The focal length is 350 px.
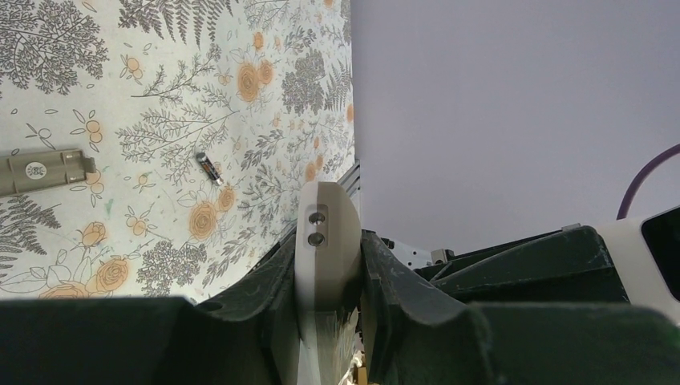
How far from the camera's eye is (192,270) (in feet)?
1.19

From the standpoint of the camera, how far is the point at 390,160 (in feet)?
2.68

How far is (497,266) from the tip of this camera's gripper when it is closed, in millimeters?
84

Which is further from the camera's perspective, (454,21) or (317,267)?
(454,21)

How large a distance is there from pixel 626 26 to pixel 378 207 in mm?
582

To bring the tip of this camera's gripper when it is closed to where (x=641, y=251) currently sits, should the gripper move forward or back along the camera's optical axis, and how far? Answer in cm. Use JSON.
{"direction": "forward", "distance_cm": 1.9}

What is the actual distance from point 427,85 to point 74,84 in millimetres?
622

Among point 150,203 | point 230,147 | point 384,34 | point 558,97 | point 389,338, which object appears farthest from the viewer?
point 384,34

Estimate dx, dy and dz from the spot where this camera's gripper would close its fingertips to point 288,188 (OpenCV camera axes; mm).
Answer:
(-81, -31, 387)

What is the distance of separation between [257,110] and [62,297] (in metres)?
0.28

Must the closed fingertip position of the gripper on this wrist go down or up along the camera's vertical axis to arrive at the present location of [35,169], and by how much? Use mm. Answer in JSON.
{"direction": "up", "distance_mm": 36}

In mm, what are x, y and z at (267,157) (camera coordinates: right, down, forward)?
(-101, -53, 471)

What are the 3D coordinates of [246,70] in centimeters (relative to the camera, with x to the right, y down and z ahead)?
(-11.3, -14.9, 40.8)

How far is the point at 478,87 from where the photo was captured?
68.2cm

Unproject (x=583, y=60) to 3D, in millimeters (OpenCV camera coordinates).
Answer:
(427, -239, 602)

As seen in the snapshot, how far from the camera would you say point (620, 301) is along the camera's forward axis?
0.16m

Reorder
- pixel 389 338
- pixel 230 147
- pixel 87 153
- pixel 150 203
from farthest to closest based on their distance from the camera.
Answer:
pixel 230 147
pixel 150 203
pixel 87 153
pixel 389 338

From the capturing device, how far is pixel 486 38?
0.64m

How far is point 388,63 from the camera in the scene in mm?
728

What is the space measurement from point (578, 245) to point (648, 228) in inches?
1.47

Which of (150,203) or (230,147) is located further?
(230,147)

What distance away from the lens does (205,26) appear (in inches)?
13.37

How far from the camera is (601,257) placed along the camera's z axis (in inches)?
6.40

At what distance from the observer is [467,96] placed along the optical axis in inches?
27.44

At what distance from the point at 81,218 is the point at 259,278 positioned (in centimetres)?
23.2

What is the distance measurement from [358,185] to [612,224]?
2.279ft

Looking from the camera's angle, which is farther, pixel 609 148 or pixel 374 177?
pixel 374 177
